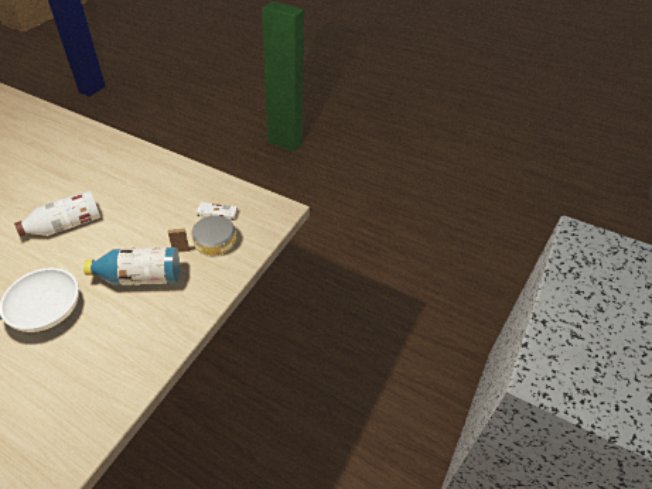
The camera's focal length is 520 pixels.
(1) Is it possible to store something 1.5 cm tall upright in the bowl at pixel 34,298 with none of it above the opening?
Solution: yes
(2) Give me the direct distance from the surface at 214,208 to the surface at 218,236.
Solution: 10.4 cm
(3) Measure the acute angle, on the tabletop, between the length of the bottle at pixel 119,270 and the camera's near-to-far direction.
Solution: 82°
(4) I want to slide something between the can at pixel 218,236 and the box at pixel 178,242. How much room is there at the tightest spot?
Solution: 1.0 cm
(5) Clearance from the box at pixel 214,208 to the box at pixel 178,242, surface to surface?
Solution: 8.8 cm
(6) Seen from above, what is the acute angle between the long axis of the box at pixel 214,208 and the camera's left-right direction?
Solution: 7°
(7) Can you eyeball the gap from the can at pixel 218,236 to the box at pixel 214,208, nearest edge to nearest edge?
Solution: 1.9 cm
